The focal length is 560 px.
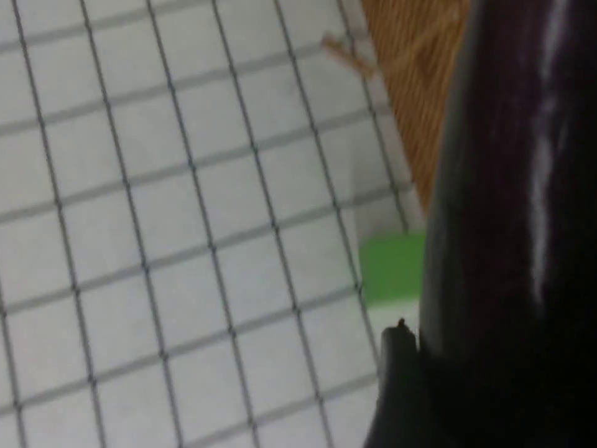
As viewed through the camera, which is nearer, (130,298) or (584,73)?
(584,73)

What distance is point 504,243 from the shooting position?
0.076m

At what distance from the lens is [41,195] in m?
0.342

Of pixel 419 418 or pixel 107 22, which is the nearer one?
pixel 419 418

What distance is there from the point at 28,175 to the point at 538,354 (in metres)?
0.335

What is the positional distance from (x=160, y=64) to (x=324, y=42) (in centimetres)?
10.9

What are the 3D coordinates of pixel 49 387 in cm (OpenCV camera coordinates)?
(-13.9, 9.2, 31.6)

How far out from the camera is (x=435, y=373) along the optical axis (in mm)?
88

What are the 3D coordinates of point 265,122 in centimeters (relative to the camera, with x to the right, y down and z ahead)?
(-2.2, -6.6, 36.8)

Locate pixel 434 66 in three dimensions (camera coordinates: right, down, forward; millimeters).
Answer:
(70, -81, 292)

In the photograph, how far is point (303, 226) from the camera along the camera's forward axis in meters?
0.355

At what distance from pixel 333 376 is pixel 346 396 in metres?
0.014

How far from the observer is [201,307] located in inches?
13.26

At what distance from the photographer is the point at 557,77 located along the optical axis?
7.0 centimetres

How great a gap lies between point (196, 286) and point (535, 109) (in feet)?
0.944

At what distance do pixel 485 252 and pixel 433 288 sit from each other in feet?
0.043

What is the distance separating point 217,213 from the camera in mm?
351

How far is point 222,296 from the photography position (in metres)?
0.340

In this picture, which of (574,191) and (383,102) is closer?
(574,191)

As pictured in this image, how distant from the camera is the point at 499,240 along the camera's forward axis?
3.02 inches

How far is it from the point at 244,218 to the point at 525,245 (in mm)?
284
